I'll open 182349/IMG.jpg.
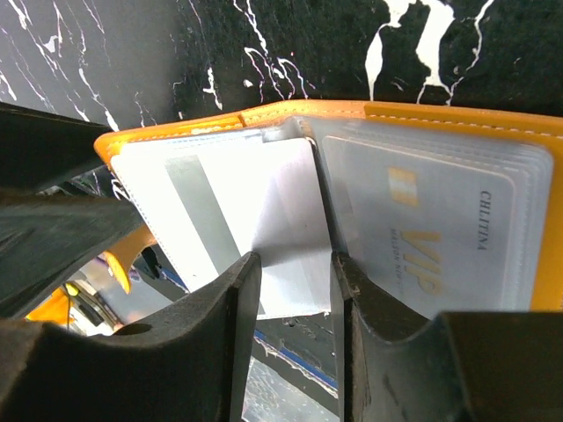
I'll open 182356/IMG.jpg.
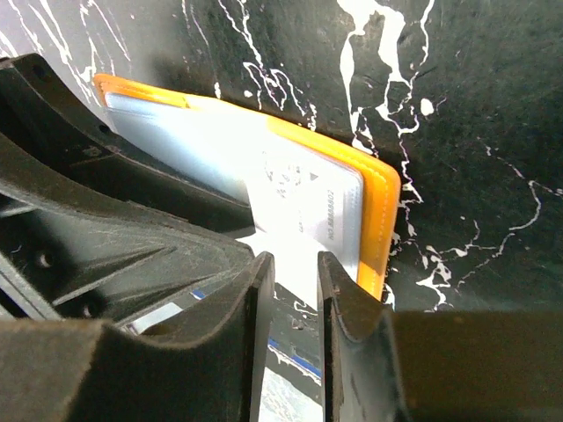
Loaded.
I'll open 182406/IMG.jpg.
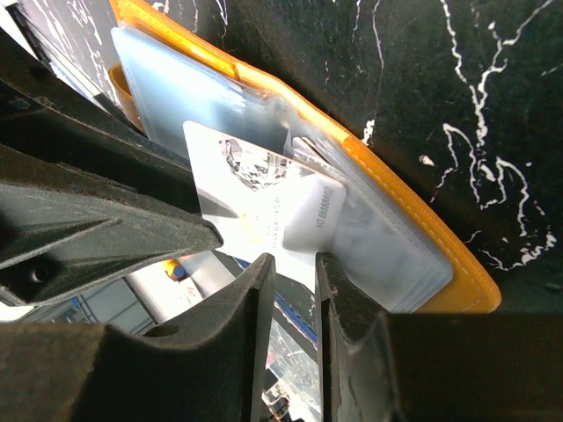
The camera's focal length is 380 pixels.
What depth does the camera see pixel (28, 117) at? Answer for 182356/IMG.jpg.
It's about 0.166 m away.

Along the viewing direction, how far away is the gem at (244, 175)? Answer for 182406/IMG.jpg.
It's 0.135 m away.

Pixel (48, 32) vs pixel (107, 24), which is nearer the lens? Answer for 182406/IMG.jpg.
Going with pixel (107, 24).

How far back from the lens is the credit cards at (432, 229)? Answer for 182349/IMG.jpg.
About 0.103 m from the camera.

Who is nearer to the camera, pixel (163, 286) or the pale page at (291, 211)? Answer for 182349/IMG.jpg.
The pale page at (291, 211), by the look of it.

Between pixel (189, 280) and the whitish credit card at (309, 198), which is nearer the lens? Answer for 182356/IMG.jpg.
That would be the whitish credit card at (309, 198).

